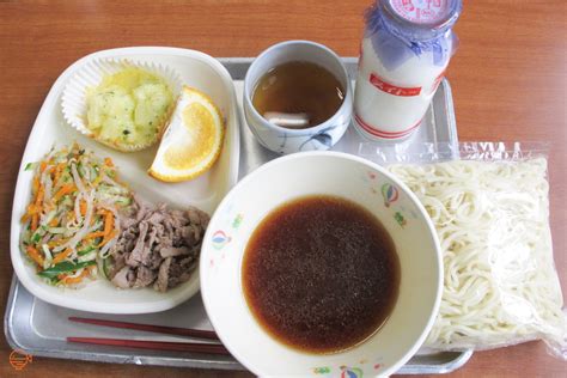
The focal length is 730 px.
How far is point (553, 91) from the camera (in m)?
0.630
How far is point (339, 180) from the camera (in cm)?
51.4
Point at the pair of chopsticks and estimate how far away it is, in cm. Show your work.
Position in the image: (153, 343)
Edges: (67, 337), (227, 351)
Size in the image = sqrt((227 - 67)**2 + (351 - 337)**2) = 161 px
Actual size ~ 11.8 cm
Depth = focal length * actual size / size in the image = 730 * 11.8 / 161 = 53.5 cm
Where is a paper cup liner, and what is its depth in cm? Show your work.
Position in the image: (96, 78)
Edges: (61, 102), (181, 83)
Size in the image = sqrt((181 - 61)**2 + (102 - 83)**2) = 121 px
Actual size ~ 10.0 cm
Depth = focal length * actual size / size in the image = 730 * 10.0 / 121 = 60.3 cm
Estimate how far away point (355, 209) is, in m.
0.527
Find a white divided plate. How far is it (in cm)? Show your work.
Position in the image: (129, 174)
Edges: (60, 305), (196, 52)
Size in the image = sqrt((196 - 60)**2 + (305 - 52)**2) = 287 px
Actual size ~ 23.0 cm
Depth = focal length * actual size / size in the image = 730 * 23.0 / 287 = 58.5 cm
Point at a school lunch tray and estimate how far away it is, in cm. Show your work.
Position in the image: (54, 323)
Edges: (36, 355), (456, 140)
Size in the image = sqrt((456 - 36)**2 + (355 - 140)**2) = 472 px
Actual size ~ 35.9 cm
Depth = focal length * actual size / size in the image = 730 * 35.9 / 472 = 55.5 cm
